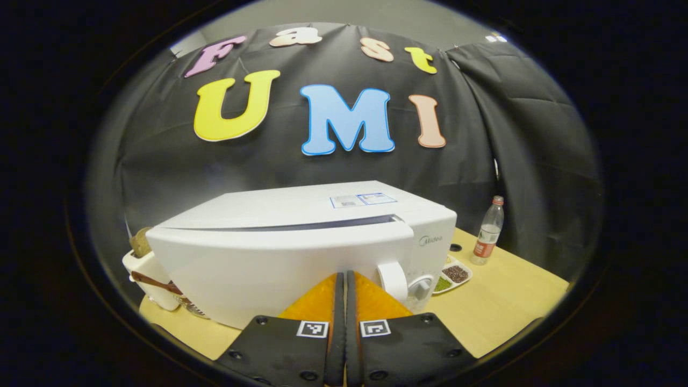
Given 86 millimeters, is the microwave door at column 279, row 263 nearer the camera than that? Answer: No.
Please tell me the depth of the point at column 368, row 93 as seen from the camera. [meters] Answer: 0.575 meters.
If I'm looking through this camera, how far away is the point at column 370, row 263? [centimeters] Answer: 14.7 centimeters.
